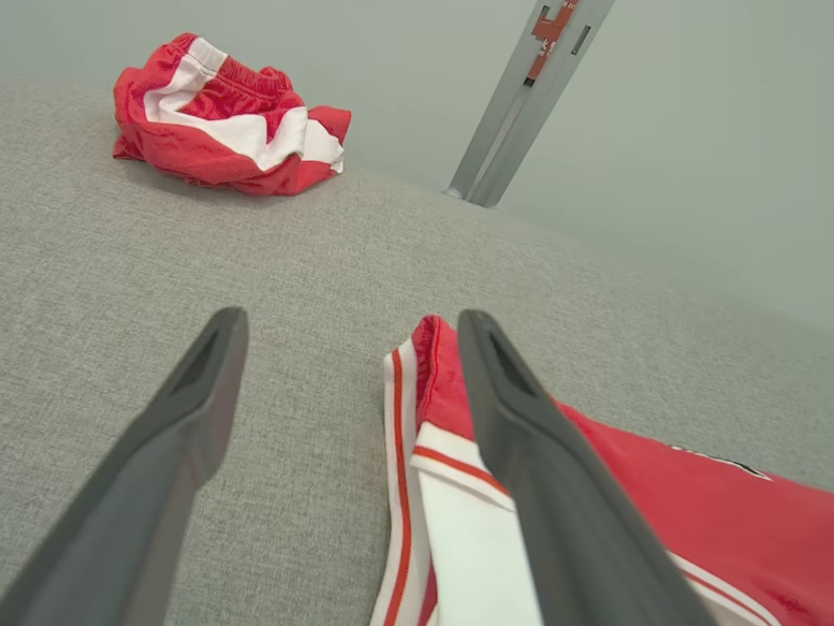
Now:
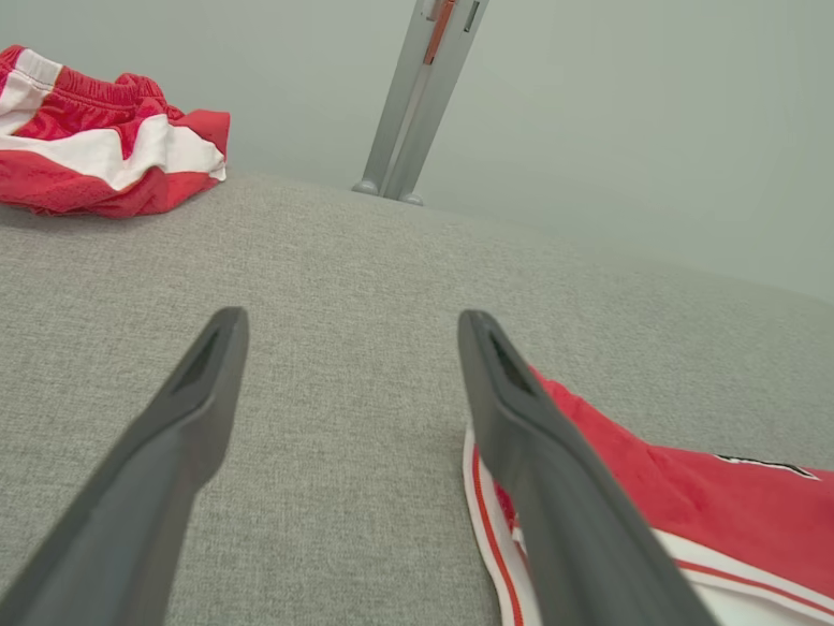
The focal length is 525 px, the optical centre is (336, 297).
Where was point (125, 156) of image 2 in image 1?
[267, 140]
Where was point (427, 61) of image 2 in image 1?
[531, 78]
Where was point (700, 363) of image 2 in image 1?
[785, 401]
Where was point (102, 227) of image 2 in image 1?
[241, 201]
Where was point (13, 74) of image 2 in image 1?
[185, 58]
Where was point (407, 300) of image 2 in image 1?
[508, 301]
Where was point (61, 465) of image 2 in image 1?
hidden
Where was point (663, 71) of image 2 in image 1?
[772, 111]
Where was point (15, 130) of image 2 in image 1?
[180, 107]
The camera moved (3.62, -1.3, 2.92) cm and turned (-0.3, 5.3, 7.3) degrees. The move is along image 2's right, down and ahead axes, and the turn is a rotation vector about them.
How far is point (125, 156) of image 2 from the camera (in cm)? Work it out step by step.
In image 1: (267, 140)
Lens distortion: small
With the camera's turn undone = (267, 140) rotated by (0.3, -5.3, -7.3) degrees = (197, 147)
Shift in x = 197 − 125 = 72 px
Pixels from centre = 197 − 336 = -139 px
Depth = (focal length × move right − pixels from centre × move ahead) / shift = (525 × 3.62 − (-139) × 2.92) / 72 = (1900.5 − (-405.88)) / 72 = 2306.38 / 72 = 32.0 cm
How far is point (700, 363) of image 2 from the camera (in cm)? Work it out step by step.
In image 1: (785, 401)
Lens distortion: too large to triangulate
Depth ≈ 35.4 cm
